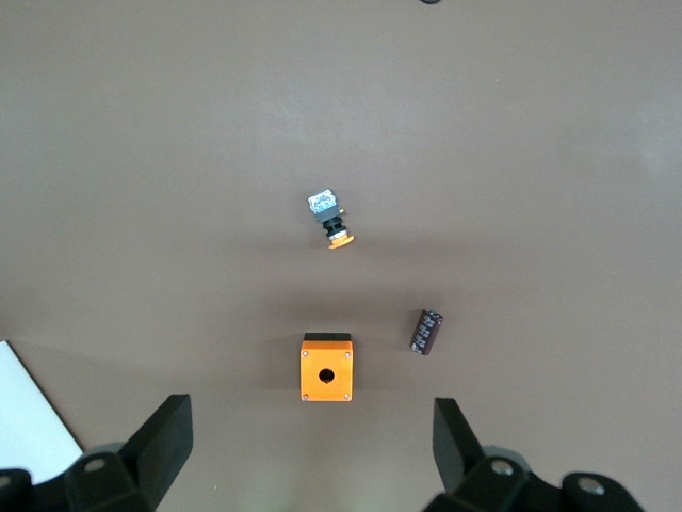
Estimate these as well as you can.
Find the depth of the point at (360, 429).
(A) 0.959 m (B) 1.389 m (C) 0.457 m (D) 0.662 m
D

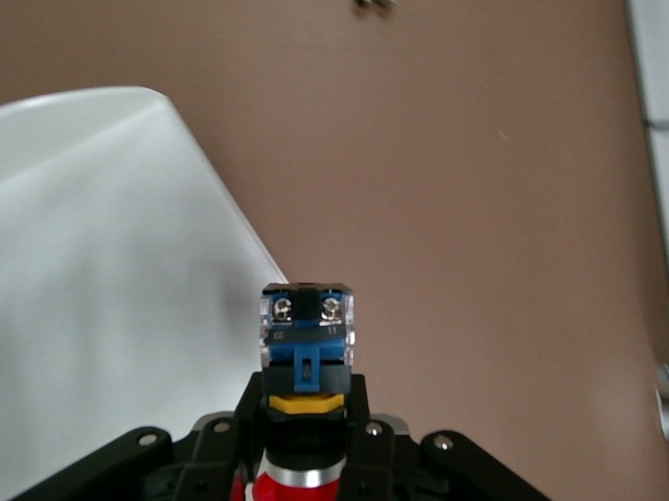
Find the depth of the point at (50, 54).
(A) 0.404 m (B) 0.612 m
A

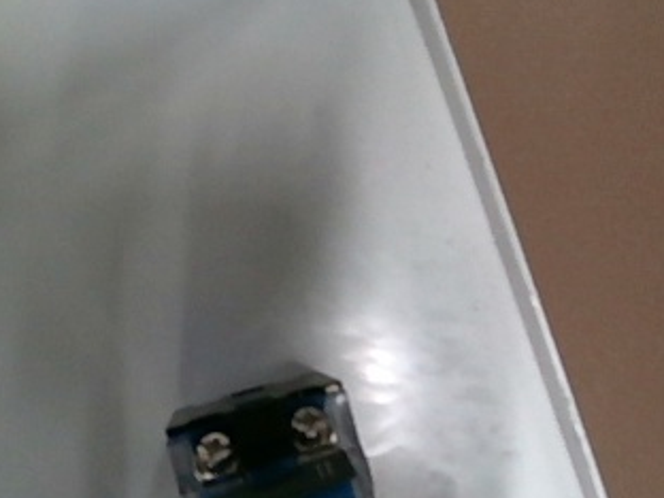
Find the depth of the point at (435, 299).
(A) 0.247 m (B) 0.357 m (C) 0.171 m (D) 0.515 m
C

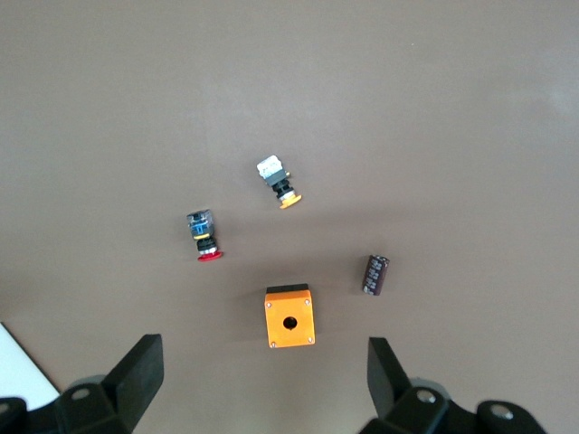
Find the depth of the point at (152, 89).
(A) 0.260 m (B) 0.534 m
B

